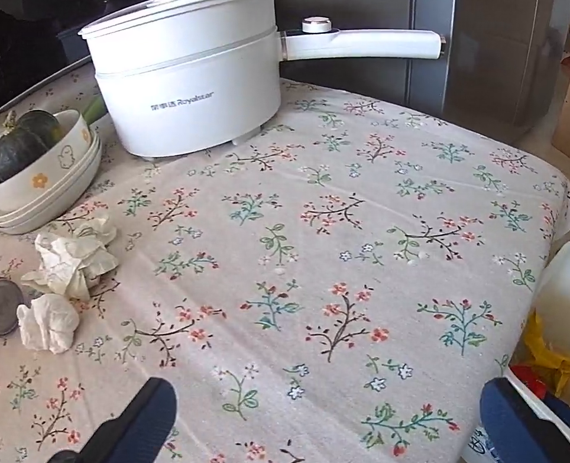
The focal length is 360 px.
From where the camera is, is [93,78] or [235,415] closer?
[235,415]

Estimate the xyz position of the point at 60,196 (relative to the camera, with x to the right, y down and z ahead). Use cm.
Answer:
(-24.5, -4.5, 34.1)

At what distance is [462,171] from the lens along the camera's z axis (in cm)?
33.1

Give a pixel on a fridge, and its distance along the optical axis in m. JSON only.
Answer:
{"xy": [491, 8], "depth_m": 0.446}

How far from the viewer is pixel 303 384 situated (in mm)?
198

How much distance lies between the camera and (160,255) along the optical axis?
29.4 cm

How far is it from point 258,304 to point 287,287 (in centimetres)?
2.4

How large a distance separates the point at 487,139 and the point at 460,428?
0.336 metres

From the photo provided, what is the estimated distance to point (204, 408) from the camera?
0.641 ft

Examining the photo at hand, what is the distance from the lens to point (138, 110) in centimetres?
34.9

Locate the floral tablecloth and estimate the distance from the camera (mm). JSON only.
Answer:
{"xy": [331, 262], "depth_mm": 264}

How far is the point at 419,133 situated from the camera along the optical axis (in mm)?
391

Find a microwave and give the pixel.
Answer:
(23, 20)

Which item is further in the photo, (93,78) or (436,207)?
(93,78)

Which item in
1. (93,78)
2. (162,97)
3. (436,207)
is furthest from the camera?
(93,78)

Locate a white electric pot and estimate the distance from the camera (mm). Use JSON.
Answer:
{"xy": [192, 85], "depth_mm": 335}

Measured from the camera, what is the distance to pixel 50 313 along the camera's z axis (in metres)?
0.230

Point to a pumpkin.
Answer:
(19,152)

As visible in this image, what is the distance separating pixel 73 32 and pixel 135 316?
0.439 m

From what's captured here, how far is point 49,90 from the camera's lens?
1.451 ft

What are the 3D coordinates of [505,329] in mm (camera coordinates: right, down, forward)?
(144, 62, 201)

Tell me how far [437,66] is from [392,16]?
0.110m
